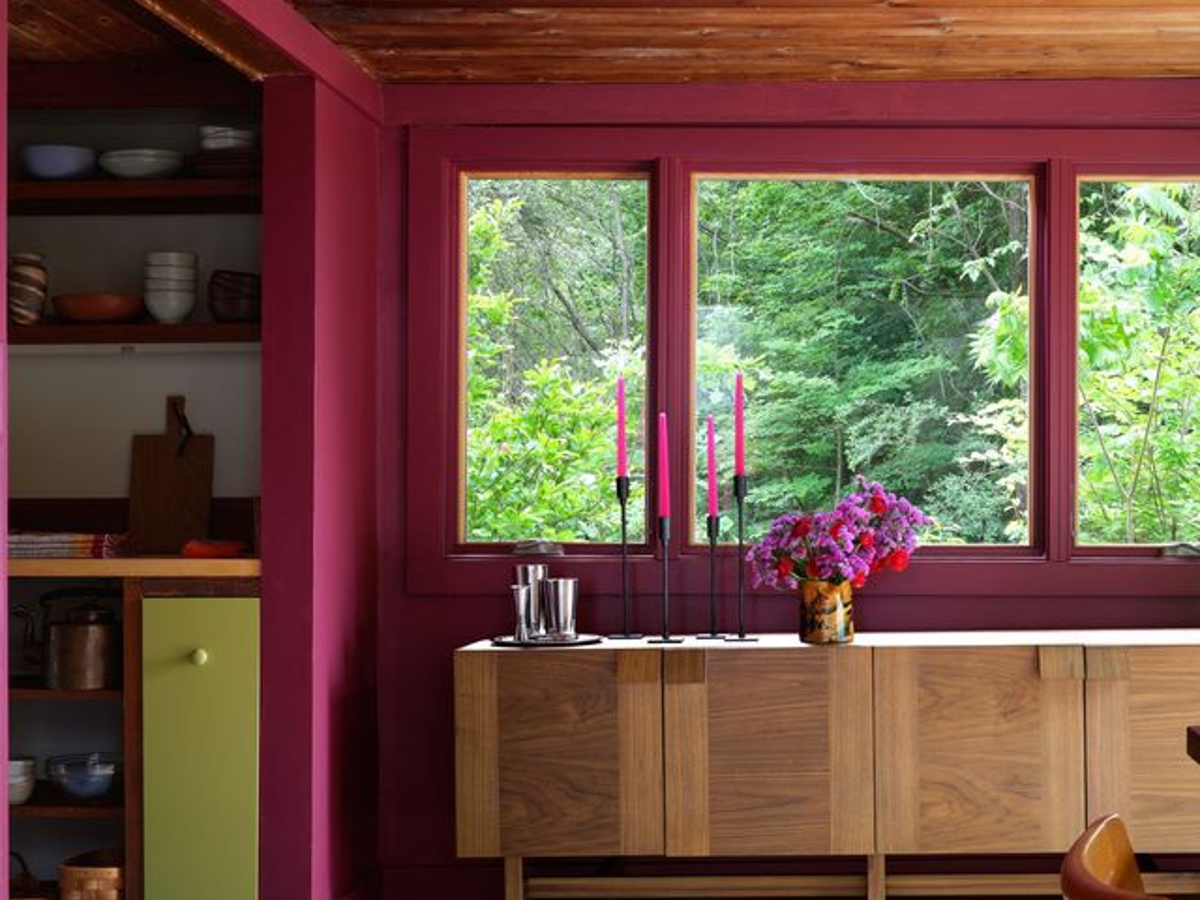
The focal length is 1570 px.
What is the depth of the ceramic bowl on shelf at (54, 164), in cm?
428.1
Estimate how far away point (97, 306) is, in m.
4.328
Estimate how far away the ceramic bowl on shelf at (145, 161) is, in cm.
425.0
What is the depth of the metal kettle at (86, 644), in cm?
408.6
